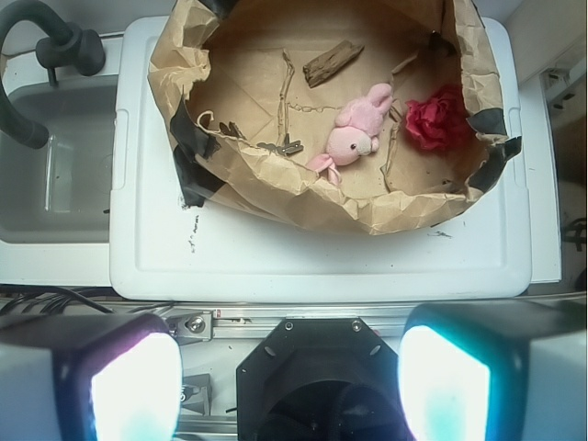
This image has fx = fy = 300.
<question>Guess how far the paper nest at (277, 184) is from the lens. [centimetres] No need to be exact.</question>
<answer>18</answer>
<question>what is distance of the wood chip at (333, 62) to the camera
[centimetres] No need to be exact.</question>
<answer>29</answer>
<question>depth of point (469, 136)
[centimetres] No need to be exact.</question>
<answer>26</answer>
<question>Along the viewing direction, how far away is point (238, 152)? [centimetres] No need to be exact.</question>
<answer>17</answer>
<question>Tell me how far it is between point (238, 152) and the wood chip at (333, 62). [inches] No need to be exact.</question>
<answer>7</answer>
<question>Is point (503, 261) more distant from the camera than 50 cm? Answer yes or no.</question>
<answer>No</answer>
